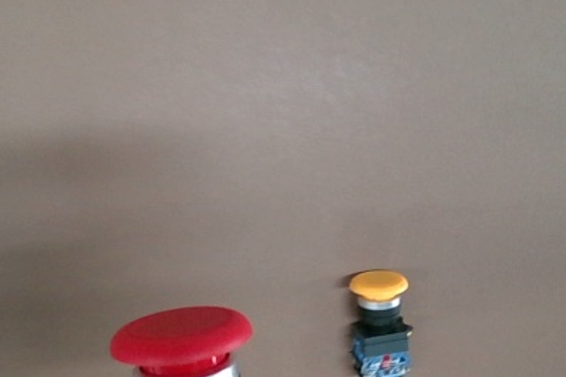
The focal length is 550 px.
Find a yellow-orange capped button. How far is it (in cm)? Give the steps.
Pixel: (380, 330)
Endpoints: (352, 329), (410, 326)
Size in the image = sqrt((410 - 352)^2 + (329 - 326)^2) = 58 px
Actual size ≈ 4.0 cm
Distance from the camera = focal length * actual size / size in the image = 550 * 4.0 / 58 = 37.9 cm
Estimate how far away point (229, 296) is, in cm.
38.6
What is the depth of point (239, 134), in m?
0.358
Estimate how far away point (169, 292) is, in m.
0.380
